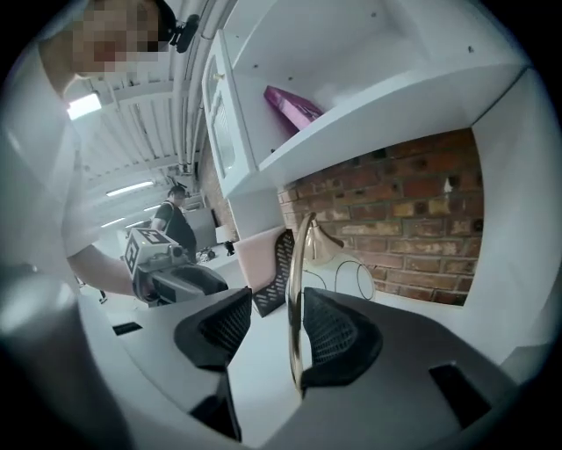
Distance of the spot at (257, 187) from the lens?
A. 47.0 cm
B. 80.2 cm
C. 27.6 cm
A. 47.0 cm
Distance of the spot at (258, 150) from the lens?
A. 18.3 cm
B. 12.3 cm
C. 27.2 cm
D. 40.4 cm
C. 27.2 cm
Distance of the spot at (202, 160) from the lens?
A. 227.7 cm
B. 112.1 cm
A. 227.7 cm
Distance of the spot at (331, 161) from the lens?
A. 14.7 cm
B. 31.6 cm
B. 31.6 cm
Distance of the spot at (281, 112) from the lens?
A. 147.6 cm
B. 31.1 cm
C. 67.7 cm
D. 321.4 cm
B. 31.1 cm
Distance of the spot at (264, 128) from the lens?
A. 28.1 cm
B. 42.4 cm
A. 28.1 cm
